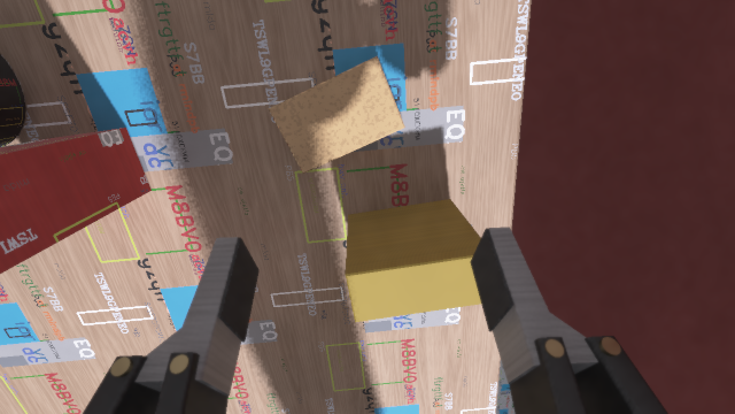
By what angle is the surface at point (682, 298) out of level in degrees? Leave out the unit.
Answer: 90
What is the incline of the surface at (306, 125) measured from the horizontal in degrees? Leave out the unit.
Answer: 0
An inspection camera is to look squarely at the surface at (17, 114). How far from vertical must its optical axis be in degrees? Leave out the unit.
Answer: 90
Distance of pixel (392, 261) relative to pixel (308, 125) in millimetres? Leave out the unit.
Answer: 97
